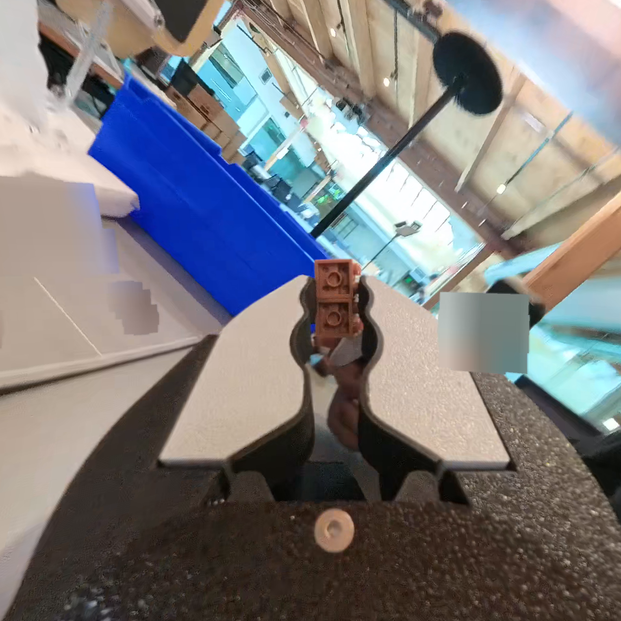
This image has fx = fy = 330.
Tell me how far into the scene the surface at (118, 459) sits, measured from the camera. [cm] Spell it out. Seven centimetres
The surface at (619, 491) closer than 60 centimetres to the lens? Yes
Looking at this photo, what's the depth of the surface at (12, 488)? [cm] Spell it out. Twelve centimetres
